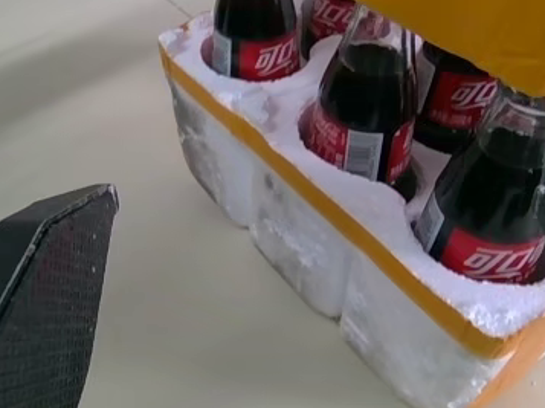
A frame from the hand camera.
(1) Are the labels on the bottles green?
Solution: No, they are red.
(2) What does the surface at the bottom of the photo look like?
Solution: A smooth, pale floor
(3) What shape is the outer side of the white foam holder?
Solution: It is wavy, with rounded bulges in a row.
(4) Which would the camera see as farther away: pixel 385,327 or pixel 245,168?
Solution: pixel 245,168
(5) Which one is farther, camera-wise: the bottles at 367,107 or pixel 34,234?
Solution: the bottles at 367,107
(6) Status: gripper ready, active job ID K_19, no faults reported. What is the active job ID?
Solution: K_19
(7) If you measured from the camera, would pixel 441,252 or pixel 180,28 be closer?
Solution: pixel 441,252
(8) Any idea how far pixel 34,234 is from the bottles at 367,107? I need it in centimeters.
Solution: about 21.2 cm
